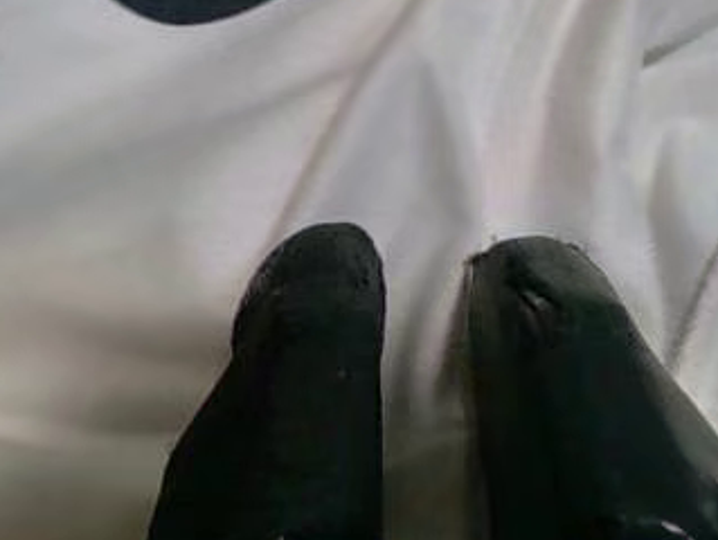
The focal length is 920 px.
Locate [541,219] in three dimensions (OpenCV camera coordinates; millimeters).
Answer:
(23, -6, 115)

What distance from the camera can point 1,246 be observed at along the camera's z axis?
12.7 cm

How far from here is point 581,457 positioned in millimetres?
65

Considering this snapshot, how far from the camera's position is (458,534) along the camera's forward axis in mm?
92

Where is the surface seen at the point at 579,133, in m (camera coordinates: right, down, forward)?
(0.028, -0.018, 0.117)

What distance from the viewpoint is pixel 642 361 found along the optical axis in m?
0.073

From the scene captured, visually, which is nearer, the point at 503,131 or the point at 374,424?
the point at 374,424

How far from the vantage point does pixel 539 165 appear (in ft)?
0.387

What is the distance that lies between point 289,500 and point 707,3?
0.096 meters

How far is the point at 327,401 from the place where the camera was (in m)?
0.070

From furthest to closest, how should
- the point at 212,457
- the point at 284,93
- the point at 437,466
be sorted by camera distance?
the point at 284,93 > the point at 437,466 > the point at 212,457

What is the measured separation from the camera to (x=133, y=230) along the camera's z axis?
122 mm

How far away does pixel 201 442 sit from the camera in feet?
0.238

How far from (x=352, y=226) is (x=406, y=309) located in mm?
12

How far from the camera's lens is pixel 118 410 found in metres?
0.111

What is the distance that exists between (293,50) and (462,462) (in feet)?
0.219

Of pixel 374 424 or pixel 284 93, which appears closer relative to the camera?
pixel 374 424

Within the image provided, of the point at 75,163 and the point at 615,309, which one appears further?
the point at 75,163

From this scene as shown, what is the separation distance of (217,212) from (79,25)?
2.00 inches

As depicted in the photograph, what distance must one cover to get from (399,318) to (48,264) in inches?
1.94

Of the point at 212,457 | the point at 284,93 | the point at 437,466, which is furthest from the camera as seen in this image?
the point at 284,93

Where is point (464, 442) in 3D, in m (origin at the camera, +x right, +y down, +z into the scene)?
(0.011, 0.018, 0.098)
